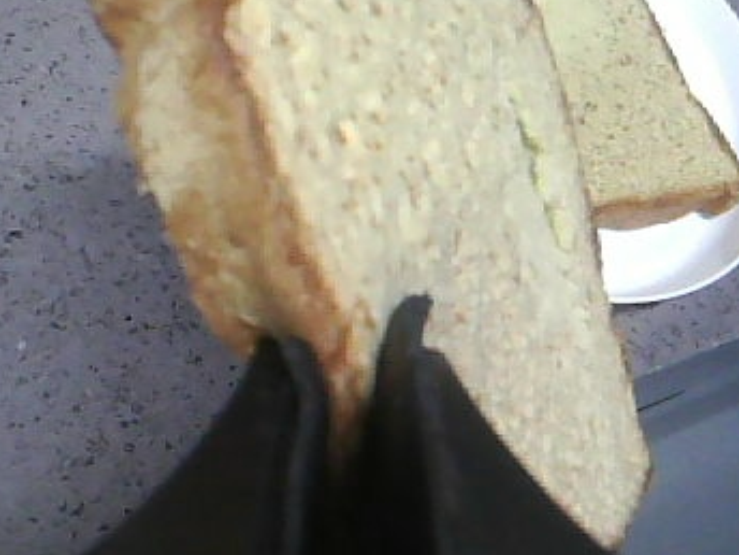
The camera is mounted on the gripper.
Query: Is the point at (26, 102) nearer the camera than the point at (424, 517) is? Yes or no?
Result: No.
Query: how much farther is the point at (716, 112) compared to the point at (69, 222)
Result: It's 9.2 cm farther away.
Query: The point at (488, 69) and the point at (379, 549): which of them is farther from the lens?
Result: The point at (488, 69) is further.
